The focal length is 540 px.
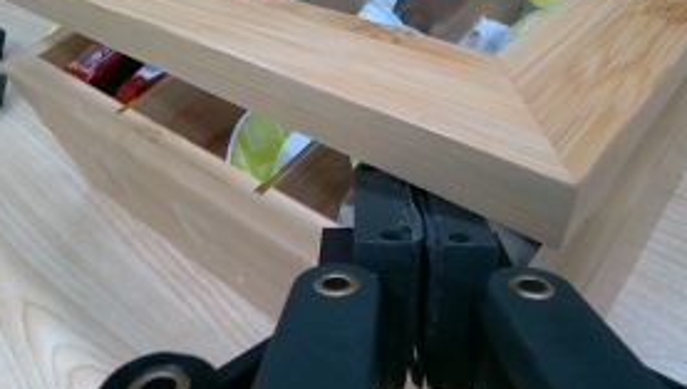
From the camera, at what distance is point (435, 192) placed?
0.281 feet

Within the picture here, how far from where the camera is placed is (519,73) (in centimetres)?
8.8

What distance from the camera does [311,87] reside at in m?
0.090

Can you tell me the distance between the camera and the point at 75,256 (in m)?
0.245

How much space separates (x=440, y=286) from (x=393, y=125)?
2.5 centimetres

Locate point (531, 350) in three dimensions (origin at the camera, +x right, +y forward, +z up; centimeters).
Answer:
(2.1, 6.0, -1.7)

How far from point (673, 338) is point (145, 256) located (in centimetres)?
20.4

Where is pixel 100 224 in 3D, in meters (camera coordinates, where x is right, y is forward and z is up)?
(-0.114, 0.256, -0.014)

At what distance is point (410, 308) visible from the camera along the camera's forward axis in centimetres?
8.1

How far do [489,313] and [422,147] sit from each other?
0.026 metres

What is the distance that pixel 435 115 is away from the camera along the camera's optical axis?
81mm

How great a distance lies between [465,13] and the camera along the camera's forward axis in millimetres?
183

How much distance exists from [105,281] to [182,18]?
0.149 meters

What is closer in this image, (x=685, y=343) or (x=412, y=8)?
(x=685, y=343)

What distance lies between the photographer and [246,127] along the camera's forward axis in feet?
0.613

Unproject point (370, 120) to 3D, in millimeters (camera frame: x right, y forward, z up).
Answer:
(4, 85, 12)

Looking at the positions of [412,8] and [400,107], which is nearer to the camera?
[400,107]

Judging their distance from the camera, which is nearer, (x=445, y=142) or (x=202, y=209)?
(x=445, y=142)

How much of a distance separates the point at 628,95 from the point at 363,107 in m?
0.041

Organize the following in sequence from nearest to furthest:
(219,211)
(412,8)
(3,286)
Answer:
1. (219,211)
2. (412,8)
3. (3,286)

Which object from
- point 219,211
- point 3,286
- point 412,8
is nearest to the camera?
point 219,211

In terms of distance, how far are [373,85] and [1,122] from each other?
0.324 meters

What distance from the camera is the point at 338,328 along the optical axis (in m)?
0.063
